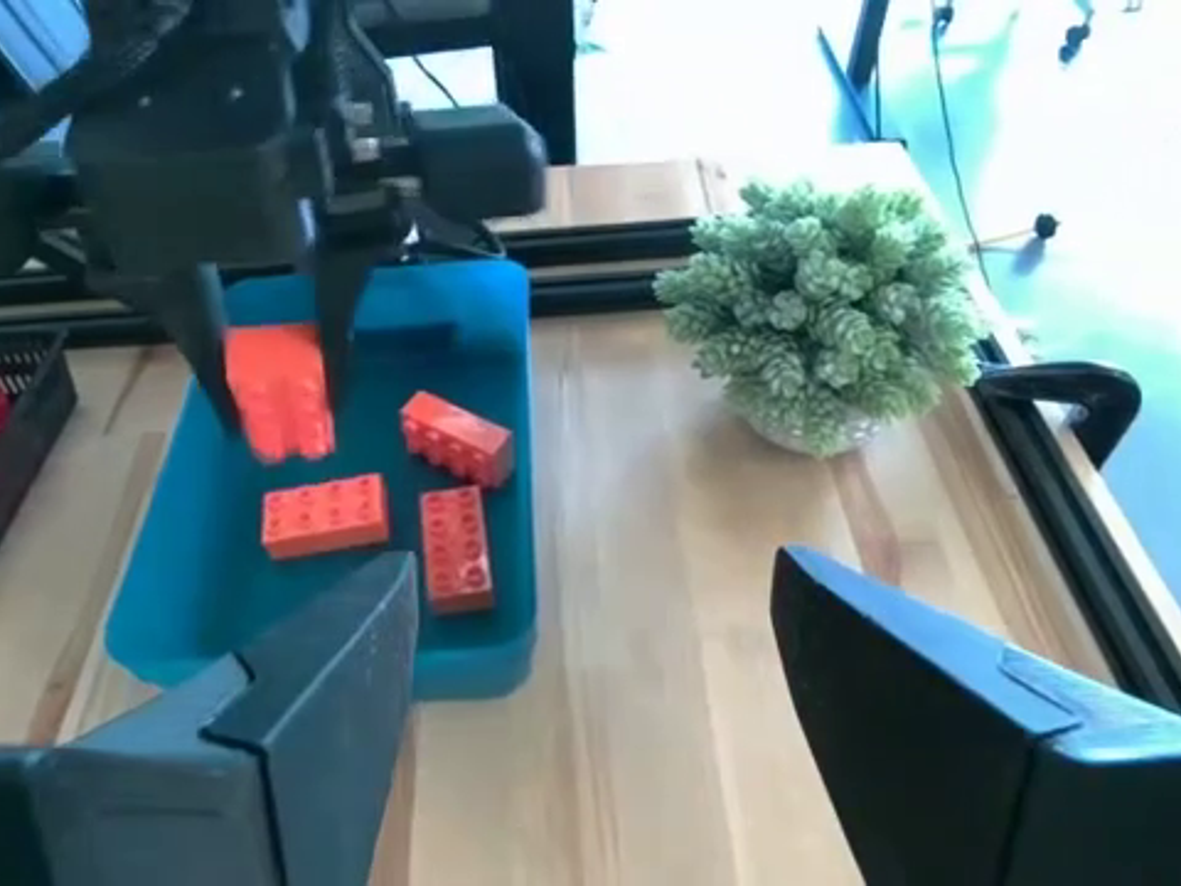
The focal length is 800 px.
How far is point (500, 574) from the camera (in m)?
0.421
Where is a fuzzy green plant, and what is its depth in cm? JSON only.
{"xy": [820, 308], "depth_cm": 36.7}
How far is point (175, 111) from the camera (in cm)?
21.1
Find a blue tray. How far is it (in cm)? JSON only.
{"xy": [444, 311], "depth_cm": 51.6}
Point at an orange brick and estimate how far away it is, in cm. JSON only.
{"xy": [458, 591], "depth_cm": 39.4}
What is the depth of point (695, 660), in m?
0.386
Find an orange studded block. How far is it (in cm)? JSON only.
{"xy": [323, 518], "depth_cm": 42.8}
